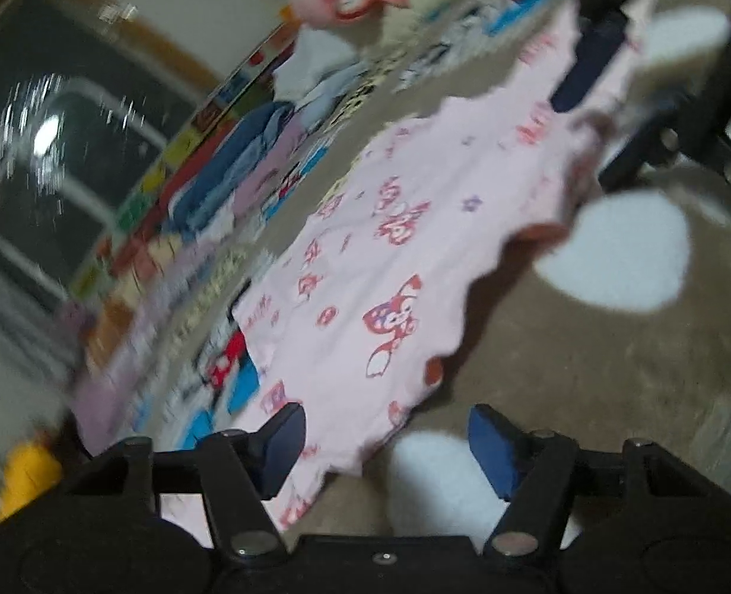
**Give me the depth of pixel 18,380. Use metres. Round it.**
Close to 1.5 metres.

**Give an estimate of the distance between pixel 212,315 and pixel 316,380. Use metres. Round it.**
About 0.5 metres apart.

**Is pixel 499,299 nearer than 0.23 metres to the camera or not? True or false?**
True

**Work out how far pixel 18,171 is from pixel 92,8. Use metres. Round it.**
Just about 0.8 metres.

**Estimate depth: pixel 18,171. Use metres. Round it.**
Around 1.5 metres.

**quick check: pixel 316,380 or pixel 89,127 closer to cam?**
I'd say pixel 316,380.

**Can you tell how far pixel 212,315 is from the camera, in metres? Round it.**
Estimated at 0.7 metres.

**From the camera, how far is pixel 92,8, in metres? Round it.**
The depth is 1.4 metres.

